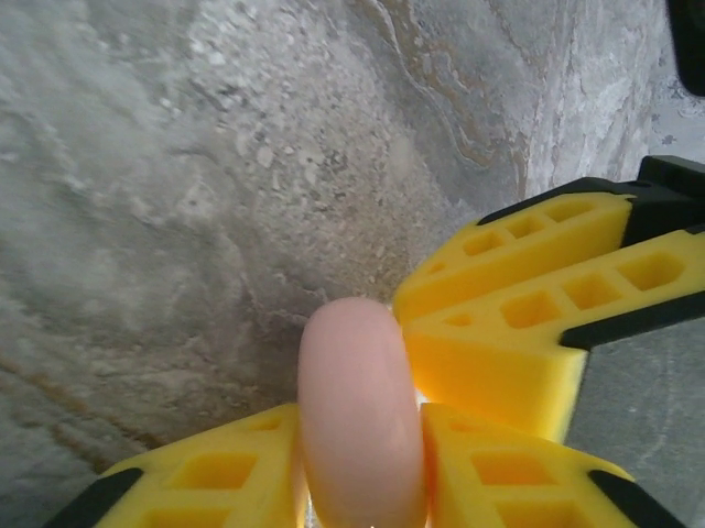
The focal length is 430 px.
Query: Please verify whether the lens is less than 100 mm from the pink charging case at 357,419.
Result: Yes.
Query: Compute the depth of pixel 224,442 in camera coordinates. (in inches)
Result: I'd estimate 2.8 in.
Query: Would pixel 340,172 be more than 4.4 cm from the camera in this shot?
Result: Yes.
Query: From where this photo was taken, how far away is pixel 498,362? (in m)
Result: It's roughly 0.080 m from the lens.
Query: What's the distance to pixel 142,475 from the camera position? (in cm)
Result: Roughly 6.2 cm from the viewpoint.
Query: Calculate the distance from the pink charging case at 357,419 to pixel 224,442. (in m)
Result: Roughly 0.023 m in a straight line.
